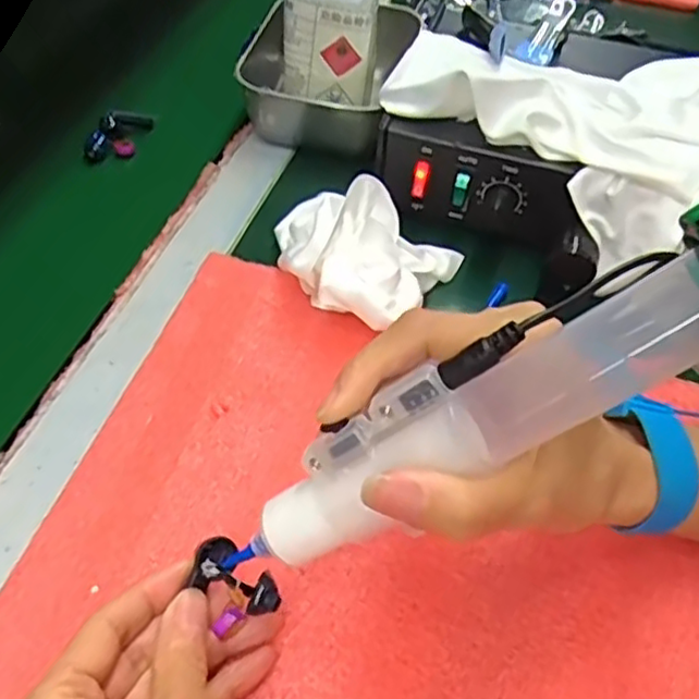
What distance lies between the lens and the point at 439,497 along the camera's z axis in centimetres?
19.7

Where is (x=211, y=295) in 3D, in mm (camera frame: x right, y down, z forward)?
(-71, -28, 370)

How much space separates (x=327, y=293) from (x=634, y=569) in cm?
17.6

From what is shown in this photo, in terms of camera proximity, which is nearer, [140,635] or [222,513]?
[140,635]

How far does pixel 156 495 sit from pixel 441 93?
24.3cm

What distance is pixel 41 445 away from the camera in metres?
0.321

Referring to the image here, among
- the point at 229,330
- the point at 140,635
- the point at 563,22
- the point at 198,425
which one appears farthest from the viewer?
the point at 563,22

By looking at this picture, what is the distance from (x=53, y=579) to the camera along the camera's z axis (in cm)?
27.3

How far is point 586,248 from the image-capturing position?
0.368 m

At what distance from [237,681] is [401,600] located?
0.068m

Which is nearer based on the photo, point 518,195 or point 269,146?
point 518,195

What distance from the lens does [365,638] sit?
268mm

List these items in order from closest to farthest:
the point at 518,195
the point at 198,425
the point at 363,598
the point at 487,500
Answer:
the point at 487,500 → the point at 363,598 → the point at 198,425 → the point at 518,195

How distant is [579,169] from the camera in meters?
0.369

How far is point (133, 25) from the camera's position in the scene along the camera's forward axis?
0.730 metres

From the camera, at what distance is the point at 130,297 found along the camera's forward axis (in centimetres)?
38.0

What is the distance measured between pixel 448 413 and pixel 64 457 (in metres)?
0.195

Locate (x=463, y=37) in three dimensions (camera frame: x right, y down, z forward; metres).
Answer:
(0.071, -0.195, 0.450)

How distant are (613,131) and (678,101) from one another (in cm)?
4.8

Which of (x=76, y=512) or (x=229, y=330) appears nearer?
(x=76, y=512)

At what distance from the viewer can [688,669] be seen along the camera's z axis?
0.267 metres

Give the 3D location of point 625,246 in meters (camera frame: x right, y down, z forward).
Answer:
(0.143, -0.053, 0.372)

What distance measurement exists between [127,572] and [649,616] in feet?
0.665
